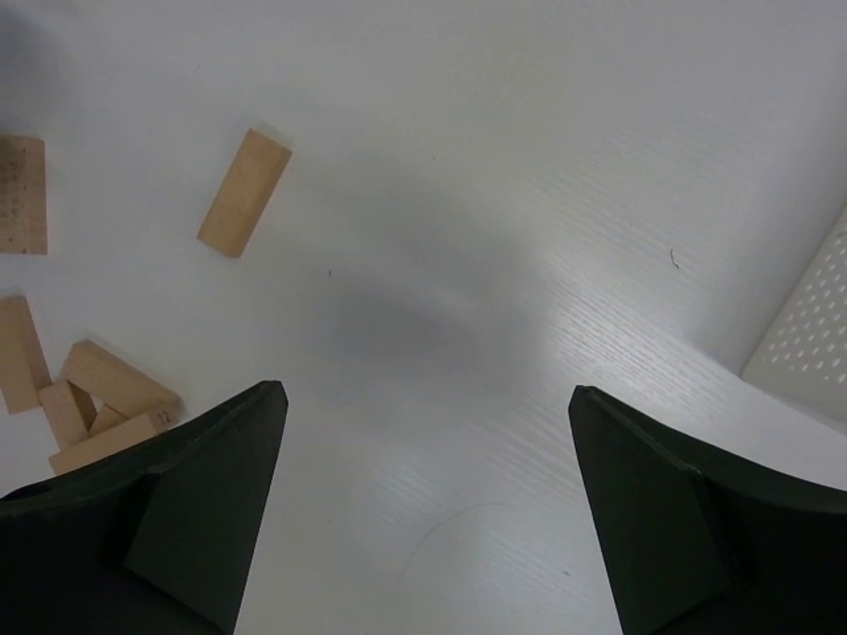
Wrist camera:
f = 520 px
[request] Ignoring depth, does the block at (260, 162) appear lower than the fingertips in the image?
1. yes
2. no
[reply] 2
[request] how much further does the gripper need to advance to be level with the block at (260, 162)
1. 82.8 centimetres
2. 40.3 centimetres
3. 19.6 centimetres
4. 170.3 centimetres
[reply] 3
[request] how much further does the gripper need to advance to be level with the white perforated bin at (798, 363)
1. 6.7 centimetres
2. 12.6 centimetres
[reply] 1
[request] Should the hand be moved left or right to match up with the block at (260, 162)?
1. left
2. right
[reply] 1
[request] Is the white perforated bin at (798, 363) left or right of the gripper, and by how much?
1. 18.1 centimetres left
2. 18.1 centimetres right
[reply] 2
